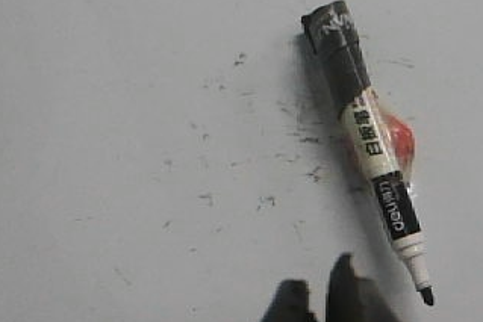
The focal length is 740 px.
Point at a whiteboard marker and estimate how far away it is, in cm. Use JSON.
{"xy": [327, 26], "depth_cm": 32.6}
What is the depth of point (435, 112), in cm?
34.8
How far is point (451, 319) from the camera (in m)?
0.335
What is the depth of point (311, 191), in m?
0.343
